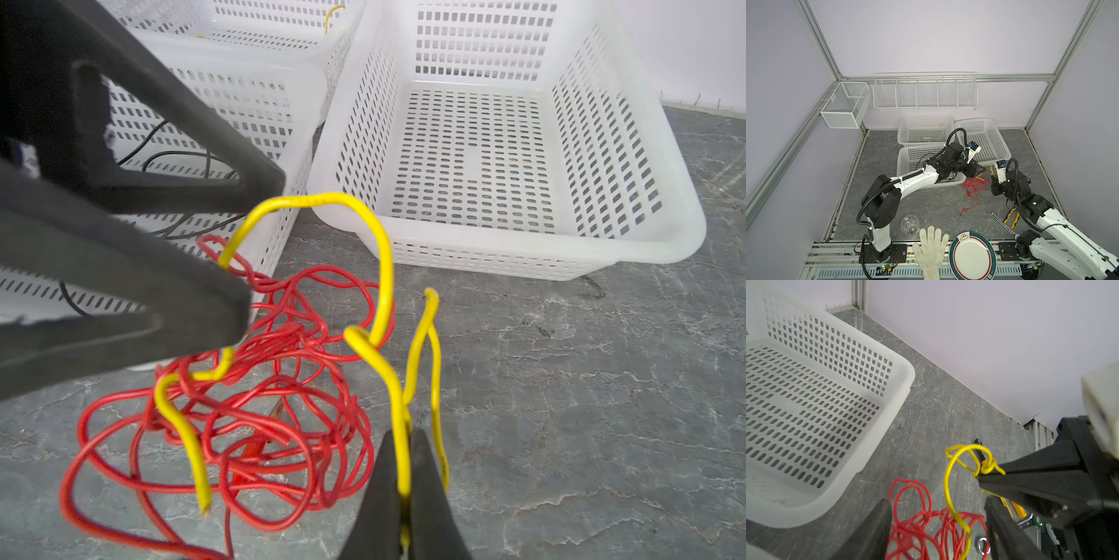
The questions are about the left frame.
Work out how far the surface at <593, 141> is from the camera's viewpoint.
About 28.5 cm.

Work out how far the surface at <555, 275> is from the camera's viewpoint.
About 26.0 cm.

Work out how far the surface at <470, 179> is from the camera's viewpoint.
About 33.8 cm.

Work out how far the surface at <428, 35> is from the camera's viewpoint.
About 38.4 cm.

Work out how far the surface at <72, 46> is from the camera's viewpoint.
About 9.3 cm.

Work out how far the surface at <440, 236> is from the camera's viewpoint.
About 19.3 cm.

